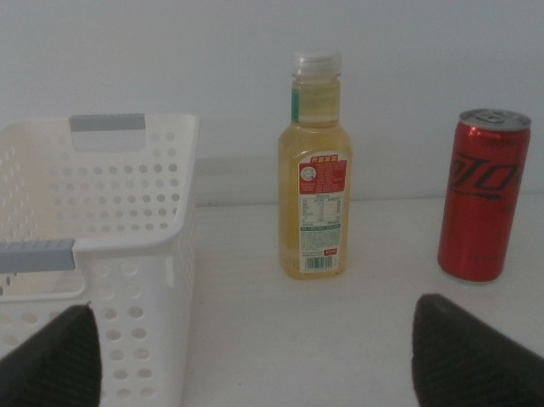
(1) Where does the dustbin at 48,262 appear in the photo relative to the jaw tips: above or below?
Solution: above
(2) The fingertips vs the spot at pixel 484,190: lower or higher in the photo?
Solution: lower
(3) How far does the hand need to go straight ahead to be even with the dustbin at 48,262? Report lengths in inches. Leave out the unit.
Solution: 5.1
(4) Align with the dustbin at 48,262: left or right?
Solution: left
